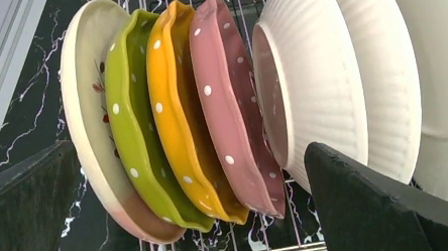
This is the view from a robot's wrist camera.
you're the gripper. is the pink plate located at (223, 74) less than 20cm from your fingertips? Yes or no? Yes
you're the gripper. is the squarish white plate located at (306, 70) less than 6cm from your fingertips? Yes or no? No
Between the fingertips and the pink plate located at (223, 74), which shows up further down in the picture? The fingertips
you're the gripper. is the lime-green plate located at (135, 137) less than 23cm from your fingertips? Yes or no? Yes
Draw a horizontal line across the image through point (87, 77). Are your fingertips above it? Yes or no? No
